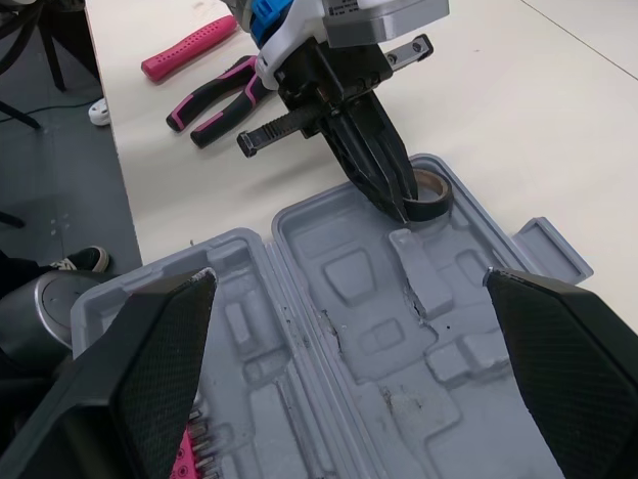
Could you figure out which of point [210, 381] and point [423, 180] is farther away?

point [423, 180]

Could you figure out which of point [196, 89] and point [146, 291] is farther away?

point [196, 89]

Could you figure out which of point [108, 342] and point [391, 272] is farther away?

point [391, 272]

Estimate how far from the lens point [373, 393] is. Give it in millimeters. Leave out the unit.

191

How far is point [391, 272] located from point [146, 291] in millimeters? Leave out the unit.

176

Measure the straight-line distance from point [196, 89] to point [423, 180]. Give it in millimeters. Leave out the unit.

208

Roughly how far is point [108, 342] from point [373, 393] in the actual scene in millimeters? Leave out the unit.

152

